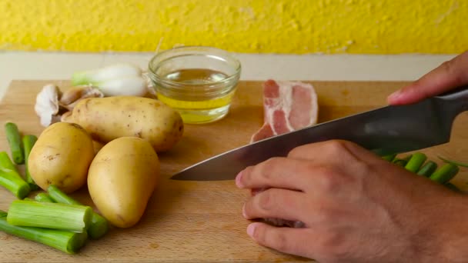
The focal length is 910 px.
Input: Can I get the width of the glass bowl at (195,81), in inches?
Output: My estimate is 3.6 inches.
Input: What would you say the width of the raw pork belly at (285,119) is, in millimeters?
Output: 53 millimeters or so.
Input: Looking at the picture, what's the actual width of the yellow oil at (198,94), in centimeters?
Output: 7.8 centimeters wide.
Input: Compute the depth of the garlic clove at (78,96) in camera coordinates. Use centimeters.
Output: It's about 92.2 centimeters away.
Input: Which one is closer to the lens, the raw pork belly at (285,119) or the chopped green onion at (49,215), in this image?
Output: The chopped green onion, it seems.
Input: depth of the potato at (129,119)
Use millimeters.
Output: Its depth is about 853 millimeters.
